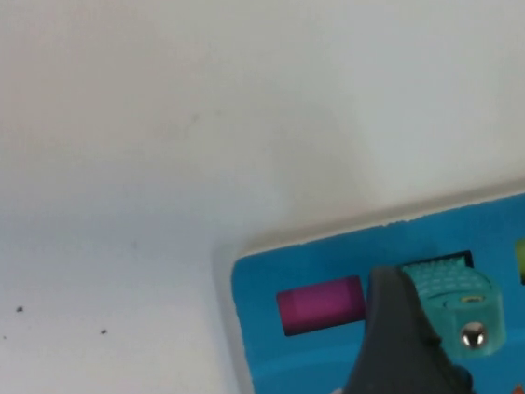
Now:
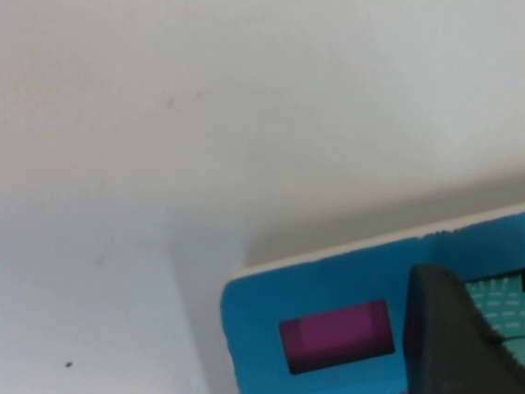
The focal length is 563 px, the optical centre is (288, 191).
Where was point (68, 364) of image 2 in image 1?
[103, 331]
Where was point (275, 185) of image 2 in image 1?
[277, 183]
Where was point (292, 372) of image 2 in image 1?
[286, 334]
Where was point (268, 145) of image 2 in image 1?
[272, 151]
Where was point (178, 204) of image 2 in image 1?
[199, 198]
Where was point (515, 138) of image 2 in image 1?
[470, 148]
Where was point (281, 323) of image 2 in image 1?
[278, 293]
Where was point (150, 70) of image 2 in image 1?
[179, 90]
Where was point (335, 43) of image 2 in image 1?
[326, 71]
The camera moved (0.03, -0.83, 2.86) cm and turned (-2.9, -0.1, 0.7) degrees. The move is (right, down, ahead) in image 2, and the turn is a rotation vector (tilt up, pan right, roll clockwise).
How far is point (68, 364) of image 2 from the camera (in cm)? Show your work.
Same point in image 1: (103, 331)
Lens distortion: small
Corrected for the turn = (103, 331) rotated by (2.9, 0.1, -0.7) degrees = (108, 303)
Disparity in y = 303 - 364 = -61 px
Pixels from centre = 303 - 191 = 112 px
Depth = (focal length × move down - pixels from centre × move ahead) / disparity = (563 × (-0.83) - 112 × 2.86) / (-61) = (-467.29 - 320.32) / (-61) = -787.61 / (-61) = 12.9 cm
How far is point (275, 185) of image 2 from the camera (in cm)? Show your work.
Same point in image 1: (277, 183)
Lens distortion: small
Corrected for the turn = (277, 183) rotated by (2.9, 0.1, -0.7) degrees = (278, 155)
Disparity in y = 155 - 185 = -30 px
Pixels from centre = 155 - 191 = -36 px
Depth = (focal length × move down - pixels from centre × move ahead) / disparity = (563 × (-0.83) - (-36) × 2.86) / (-30) = (-467.29 - (-102.96)) / (-30) = -364.33 / (-30) = 12.1 cm
